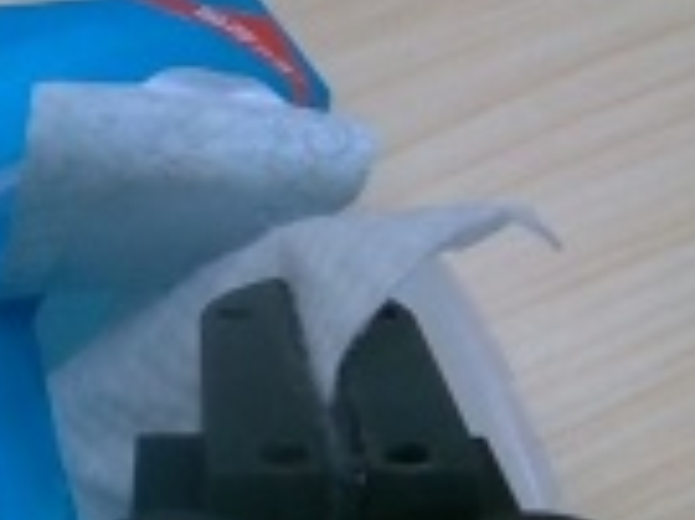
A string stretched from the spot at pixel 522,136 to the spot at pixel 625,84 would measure 3.4cm.
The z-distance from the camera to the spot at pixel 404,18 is 29.5cm.
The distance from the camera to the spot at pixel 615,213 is 28.0cm.
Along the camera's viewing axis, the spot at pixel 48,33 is 18.3cm out.
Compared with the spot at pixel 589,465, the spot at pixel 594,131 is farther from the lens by 4.2cm.
